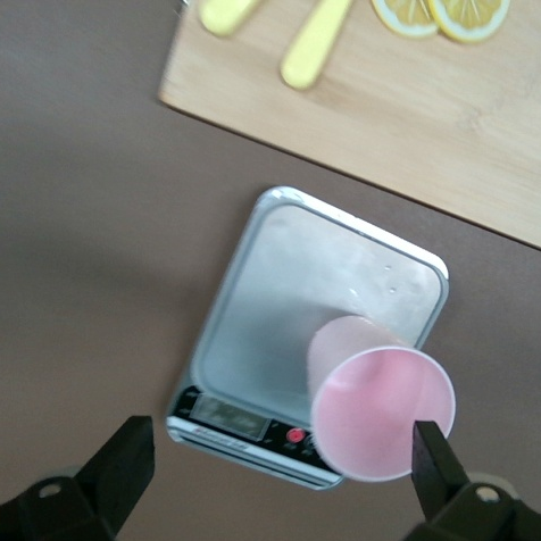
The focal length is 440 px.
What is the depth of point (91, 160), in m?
0.300
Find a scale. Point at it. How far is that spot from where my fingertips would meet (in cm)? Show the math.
Where the fingertips would meet: pixel (283, 444), depth ~ 16.4 cm
Scale: pixel (309, 266), depth ~ 28.9 cm
Ahead = object depth - fingertip depth = 28.9 - 16.4 = 12.5 cm
Right of the fingertips ~ 0.9 cm
Down from the fingertips ~ -7.0 cm
Straight-line distance = sqrt(ahead**2 + right**2 + down**2) = sqrt(12.5**2 + 0.9**2 + (-7.0)**2) = 14.4 cm
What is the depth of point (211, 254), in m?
0.321
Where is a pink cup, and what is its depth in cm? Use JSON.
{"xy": [372, 385], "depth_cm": 29.3}
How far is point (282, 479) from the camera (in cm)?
36.2
